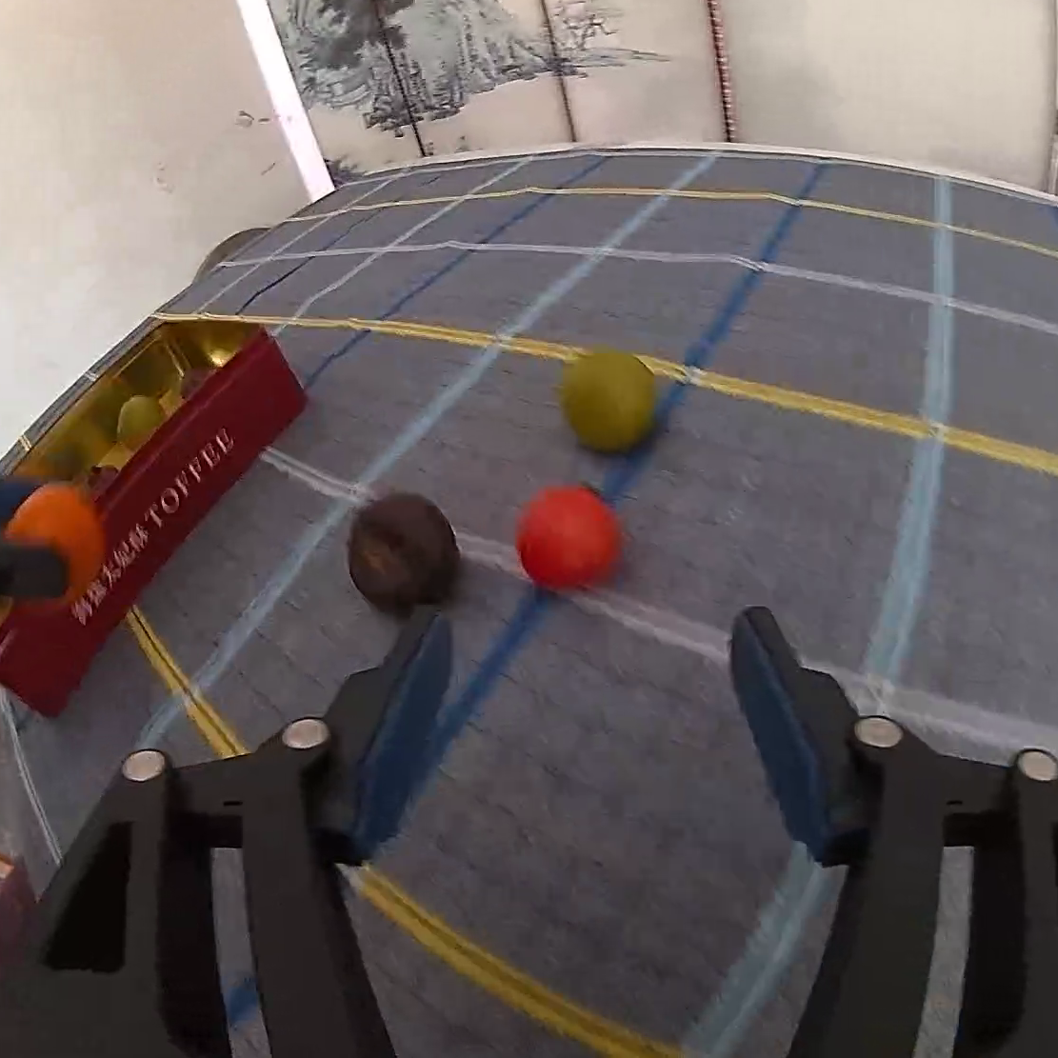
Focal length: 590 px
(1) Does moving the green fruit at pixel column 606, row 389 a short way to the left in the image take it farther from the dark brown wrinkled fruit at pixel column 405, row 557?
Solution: no
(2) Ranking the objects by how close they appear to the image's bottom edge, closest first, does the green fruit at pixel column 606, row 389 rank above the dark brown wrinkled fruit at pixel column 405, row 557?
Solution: no
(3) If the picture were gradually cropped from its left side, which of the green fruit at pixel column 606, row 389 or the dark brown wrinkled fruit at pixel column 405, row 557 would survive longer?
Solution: the green fruit
